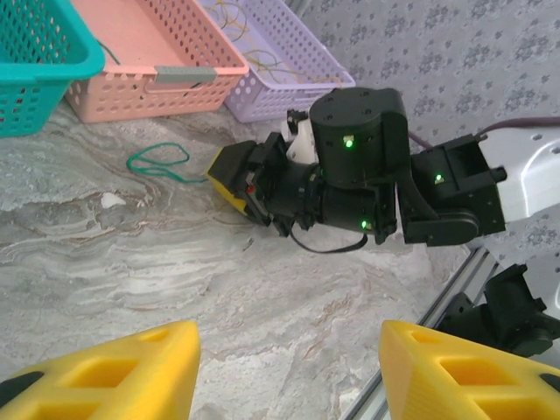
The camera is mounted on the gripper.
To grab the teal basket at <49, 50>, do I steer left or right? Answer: left
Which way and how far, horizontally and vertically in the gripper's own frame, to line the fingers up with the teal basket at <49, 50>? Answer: left 21.7 centimetres / up 7.0 centimetres
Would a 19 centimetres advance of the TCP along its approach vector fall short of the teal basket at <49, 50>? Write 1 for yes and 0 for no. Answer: 1
